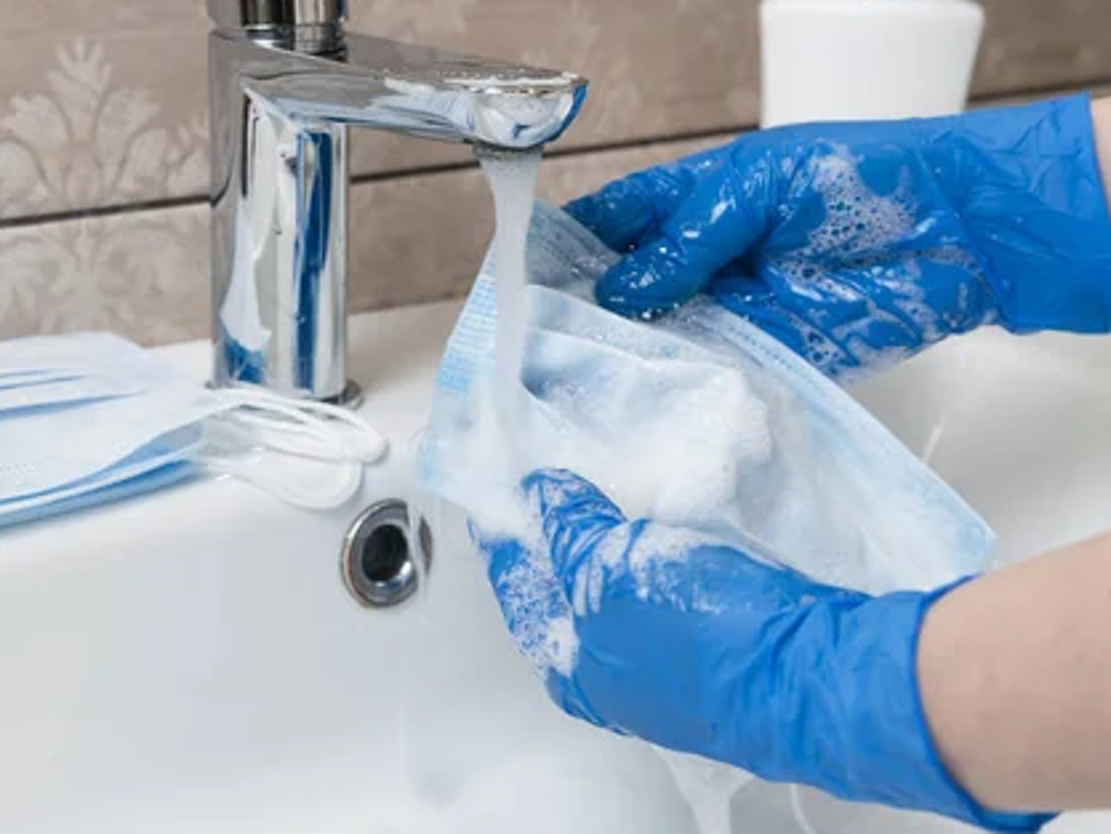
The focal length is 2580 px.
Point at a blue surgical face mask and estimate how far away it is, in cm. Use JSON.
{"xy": [688, 430], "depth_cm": 79.3}
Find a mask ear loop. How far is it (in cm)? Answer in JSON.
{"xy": [291, 440], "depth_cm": 88.5}
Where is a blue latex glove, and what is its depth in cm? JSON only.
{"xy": [877, 230], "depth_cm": 86.8}
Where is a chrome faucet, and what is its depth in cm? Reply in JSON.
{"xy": [307, 134], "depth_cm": 86.4}
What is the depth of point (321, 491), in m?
0.87
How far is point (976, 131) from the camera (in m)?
0.87
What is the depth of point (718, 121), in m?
1.07
